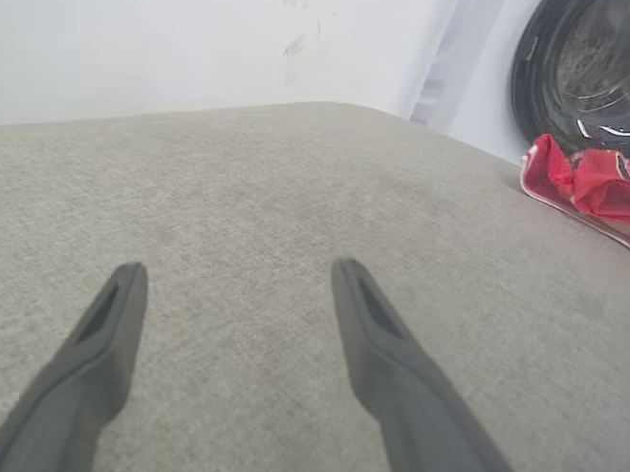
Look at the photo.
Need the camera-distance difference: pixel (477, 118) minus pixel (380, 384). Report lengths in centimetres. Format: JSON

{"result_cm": 105.9}

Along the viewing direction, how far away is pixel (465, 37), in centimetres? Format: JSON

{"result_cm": 108.8}

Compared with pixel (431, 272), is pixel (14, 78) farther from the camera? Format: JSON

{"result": true}

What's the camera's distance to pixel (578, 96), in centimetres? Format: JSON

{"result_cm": 110.7}

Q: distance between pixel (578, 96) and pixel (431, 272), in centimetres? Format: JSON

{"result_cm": 107.1}

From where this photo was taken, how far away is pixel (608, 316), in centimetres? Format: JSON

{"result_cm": 26.2}

